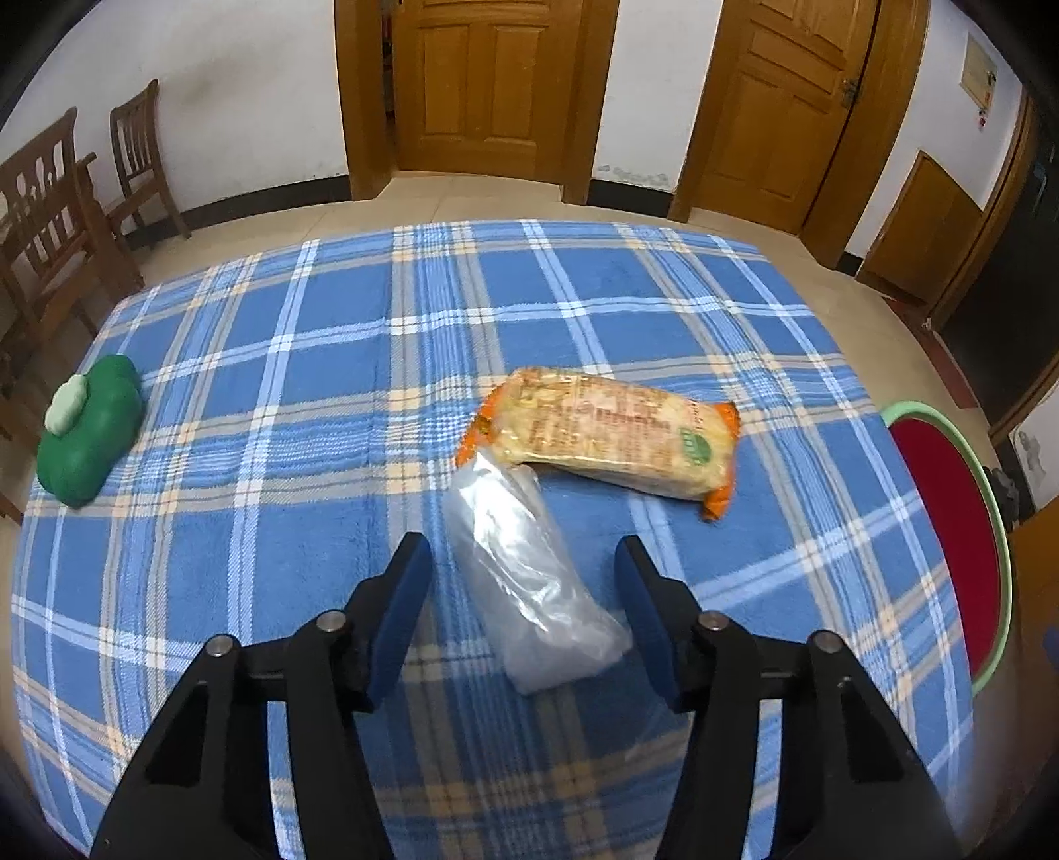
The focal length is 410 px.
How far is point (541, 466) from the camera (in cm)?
15.1
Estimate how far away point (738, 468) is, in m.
0.155
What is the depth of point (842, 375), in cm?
20.0
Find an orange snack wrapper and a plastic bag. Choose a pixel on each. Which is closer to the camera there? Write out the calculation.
Orange snack wrapper: pixel (623, 434), depth ≈ 13.6 cm
Plastic bag: pixel (549, 634), depth ≈ 9.3 cm
Compare the depths: 9.3 < 13.6
Closer to the camera: plastic bag
